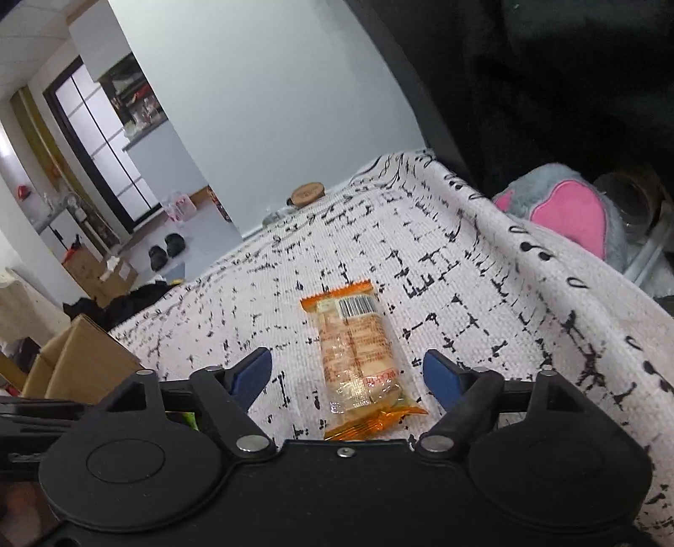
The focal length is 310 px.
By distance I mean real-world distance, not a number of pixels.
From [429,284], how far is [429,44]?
0.578 feet

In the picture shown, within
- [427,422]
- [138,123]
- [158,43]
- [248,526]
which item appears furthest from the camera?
[138,123]

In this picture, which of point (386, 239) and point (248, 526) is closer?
point (248, 526)

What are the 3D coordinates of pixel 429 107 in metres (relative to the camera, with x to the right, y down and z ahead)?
(0.059, -0.120, 0.194)

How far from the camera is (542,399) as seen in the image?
68 mm

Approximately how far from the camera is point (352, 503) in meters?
0.042

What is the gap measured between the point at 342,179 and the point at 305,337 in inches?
46.77

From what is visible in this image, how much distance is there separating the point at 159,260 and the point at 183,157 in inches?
36.39

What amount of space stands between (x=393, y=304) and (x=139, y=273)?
211.5cm

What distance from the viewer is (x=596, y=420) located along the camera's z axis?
5.1 cm

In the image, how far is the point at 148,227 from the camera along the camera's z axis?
2547 mm

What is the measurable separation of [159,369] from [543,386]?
1.042ft

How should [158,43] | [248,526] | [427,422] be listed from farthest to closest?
[158,43] → [427,422] → [248,526]

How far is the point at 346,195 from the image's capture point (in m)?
0.325

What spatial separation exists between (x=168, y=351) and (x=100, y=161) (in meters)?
3.162

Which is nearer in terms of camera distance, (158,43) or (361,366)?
(361,366)

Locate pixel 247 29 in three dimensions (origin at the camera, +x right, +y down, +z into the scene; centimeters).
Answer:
(-36.2, -90.7, 83.8)

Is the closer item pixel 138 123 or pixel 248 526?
pixel 248 526

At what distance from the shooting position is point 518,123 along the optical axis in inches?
7.14

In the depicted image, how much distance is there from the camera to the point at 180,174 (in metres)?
2.133

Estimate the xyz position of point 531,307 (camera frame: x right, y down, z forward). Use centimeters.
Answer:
(8.9, 1.4, 13.2)

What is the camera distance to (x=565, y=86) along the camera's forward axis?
0.381 ft

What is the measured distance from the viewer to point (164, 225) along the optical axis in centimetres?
231.3
